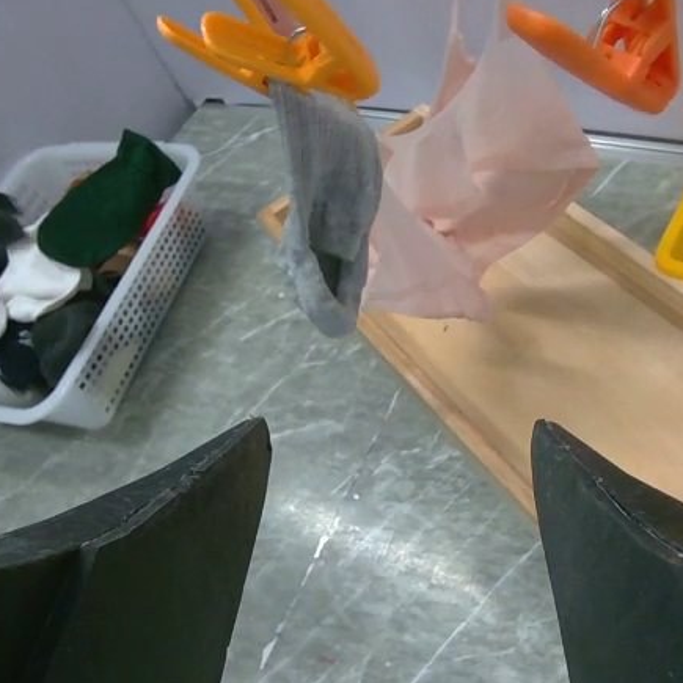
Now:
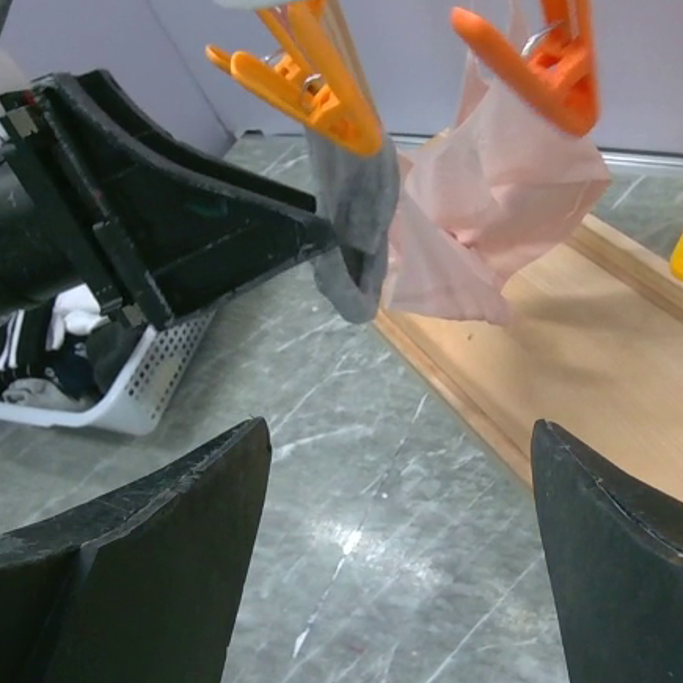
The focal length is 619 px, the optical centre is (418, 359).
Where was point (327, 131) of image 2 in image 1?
moved
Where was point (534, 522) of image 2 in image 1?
[517, 524]
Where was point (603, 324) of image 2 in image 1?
[584, 317]
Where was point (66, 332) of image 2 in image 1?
[9, 319]
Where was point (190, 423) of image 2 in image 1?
[148, 416]
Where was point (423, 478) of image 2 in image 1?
[396, 478]
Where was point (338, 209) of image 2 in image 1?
[313, 210]
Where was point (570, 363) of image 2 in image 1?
[550, 358]
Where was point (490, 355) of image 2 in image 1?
[467, 348]
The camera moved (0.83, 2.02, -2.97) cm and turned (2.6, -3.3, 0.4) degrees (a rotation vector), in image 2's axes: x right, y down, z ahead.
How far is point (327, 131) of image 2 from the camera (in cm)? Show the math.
Match in image 1: it moved, so can't triangulate
Estimated depth ≈ 22.0 cm
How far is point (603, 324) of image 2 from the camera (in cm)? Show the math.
Match in image 1: (584, 317)
Lens distortion: small
Without the rotation = (584, 317) rotated by (-2.6, 3.3, -0.4) degrees = (622, 343)
Disparity in x = 622 - 603 = 19 px
Pixels from centre = 622 - 418 = 204 px
Depth = (focal length * move right - pixels from centre * move ahead) / disparity = (619 * 0.83 - 204 * (-2.97)) / 19 = (513.77 - (-605.88)) / 19 = 1119.65 / 19 = 58.9 cm
